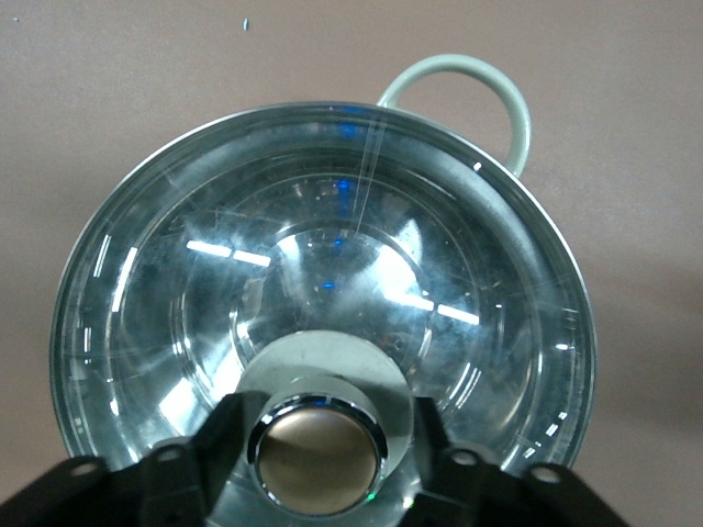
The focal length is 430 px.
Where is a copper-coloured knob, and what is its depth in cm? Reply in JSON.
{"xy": [320, 455], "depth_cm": 13.4}
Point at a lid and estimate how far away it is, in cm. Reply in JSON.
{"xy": [331, 253], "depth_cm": 24.4}
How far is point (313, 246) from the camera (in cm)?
24.0
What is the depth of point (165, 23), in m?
0.289
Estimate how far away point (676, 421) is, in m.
0.343
